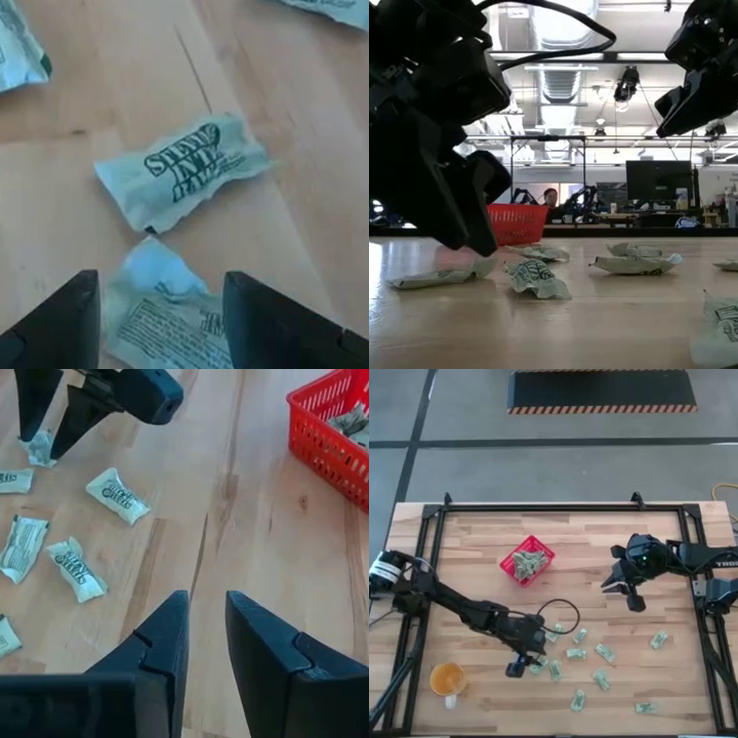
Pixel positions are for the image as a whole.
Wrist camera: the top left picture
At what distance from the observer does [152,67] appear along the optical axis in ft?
0.514

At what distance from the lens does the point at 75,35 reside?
15.2 centimetres

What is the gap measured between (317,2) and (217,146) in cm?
8.8

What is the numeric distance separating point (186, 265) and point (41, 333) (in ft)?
0.205

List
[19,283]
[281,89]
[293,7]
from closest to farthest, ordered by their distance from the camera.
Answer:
[19,283]
[281,89]
[293,7]

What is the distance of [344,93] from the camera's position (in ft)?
0.596

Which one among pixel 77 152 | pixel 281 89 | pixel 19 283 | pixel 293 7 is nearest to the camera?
pixel 19 283

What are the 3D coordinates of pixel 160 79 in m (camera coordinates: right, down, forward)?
(-0.009, -0.035, 0.155)

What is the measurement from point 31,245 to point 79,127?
1.59 inches

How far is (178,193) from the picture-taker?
0.130 m

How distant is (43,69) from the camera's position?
0.132m

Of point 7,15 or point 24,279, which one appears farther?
point 7,15

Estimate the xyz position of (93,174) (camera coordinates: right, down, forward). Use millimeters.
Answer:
(-27, -3, 132)

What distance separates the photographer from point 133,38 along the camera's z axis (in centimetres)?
15.9

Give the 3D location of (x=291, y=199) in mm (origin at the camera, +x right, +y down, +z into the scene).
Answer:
(33, 5, 152)

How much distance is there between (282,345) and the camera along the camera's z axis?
0.076m

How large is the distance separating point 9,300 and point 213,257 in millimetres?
58

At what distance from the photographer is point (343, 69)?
0.614ft

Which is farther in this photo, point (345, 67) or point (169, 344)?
point (345, 67)

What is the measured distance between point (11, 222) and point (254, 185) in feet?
0.248

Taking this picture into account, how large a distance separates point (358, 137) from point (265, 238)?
59 mm

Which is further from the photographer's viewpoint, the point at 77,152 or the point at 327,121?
the point at 327,121

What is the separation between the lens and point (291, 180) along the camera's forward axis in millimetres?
155
